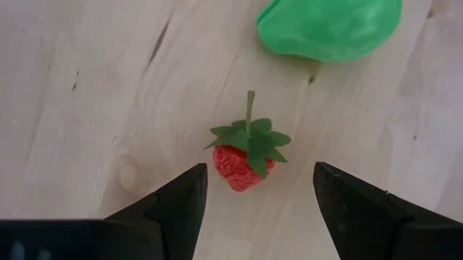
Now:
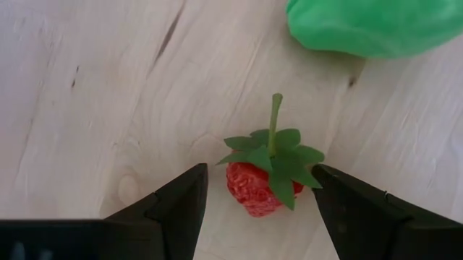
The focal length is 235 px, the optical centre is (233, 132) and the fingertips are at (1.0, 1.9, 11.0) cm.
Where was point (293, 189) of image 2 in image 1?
[266, 164]
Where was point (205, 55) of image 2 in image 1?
[190, 59]
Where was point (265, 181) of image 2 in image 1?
[244, 159]
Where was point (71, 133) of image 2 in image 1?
[75, 129]
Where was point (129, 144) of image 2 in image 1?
[127, 136]
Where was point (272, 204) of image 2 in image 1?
[250, 177]
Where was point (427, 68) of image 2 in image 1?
[367, 69]
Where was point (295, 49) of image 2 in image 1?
[265, 53]
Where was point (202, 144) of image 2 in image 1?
[191, 134]
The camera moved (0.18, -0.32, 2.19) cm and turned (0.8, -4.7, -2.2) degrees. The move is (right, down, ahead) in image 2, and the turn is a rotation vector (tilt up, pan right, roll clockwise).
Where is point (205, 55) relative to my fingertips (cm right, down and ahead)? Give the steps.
Same point in image 1: (190, 59)
Lens distortion: small
Corrected for the turn = (190, 59) rotated by (-0.8, 4.7, 2.2) degrees = (213, 62)
Disparity in x = 213 - 205 = 8 px, too small to triangulate
Depth by eye ≈ 10.6 cm
Right of the camera = (x - centre x) · depth / focal length = (205 - 233) · 10.6 / 235 = -1.3 cm
Down from the camera = (y - centre y) · depth / focal length = (55 - 132) · 10.6 / 235 = -3.5 cm
Offset = (right, down, depth) - fingertips = (-1.3, -3.5, 10.6) - (1.0, 1.9, 11.0) = (-2.3, -5.4, -0.4) cm
Is that point where the fingertips would close? no
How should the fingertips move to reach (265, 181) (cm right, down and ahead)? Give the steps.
Same point in image 1: (244, 159)
Lens distortion: small
Corrected for the turn = (244, 159) rotated by (-0.8, 4.7, 2.2) degrees = (262, 163)
Disparity in y = 163 - 181 = -18 px
Pixels from centre = 163 - 132 = 31 px
Depth = (focal length · move down - pixels from centre · move ahead) / disparity = (235 · (-0.32) - 31 · 2.19) / (-18) = (-75.2 - 67.89) / (-18) = -143.09 / (-18) = 7.9 cm
Right of the camera = (x - centre x) · depth / focal length = (265 - 233) · 7.9 / 235 = 1.1 cm
Down from the camera = (y - centre y) · depth / focal length = (181 - 132) · 7.9 / 235 = 1.6 cm
Offset = (right, down, depth) - fingertips = (1.1, 1.6, 7.9) - (1.0, 1.9, 11.0) = (0.1, -0.3, -3.1) cm
Is that point where the fingertips would close? maybe
